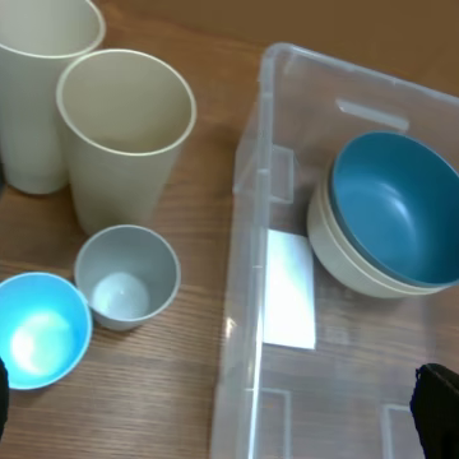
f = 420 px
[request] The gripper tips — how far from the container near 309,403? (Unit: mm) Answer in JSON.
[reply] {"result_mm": 333}
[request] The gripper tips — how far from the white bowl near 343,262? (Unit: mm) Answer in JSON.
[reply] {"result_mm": 321}
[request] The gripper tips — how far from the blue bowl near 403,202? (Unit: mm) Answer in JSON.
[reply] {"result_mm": 439}
